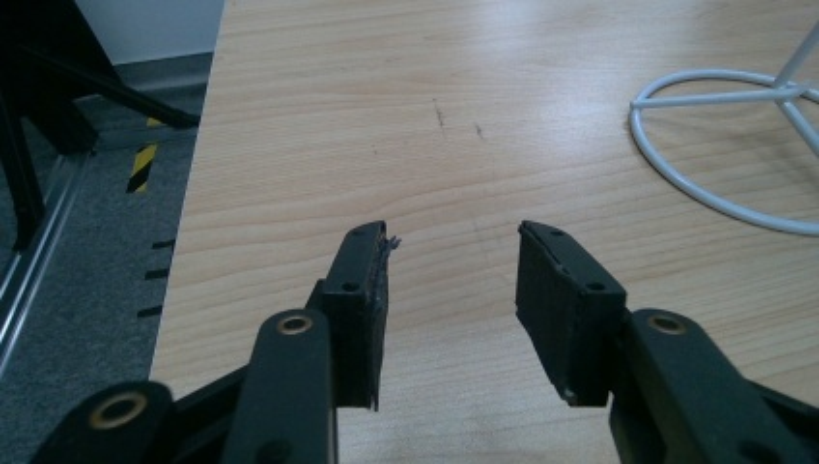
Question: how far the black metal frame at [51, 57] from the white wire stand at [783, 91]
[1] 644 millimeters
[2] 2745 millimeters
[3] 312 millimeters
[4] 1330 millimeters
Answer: [4] 1330 millimeters

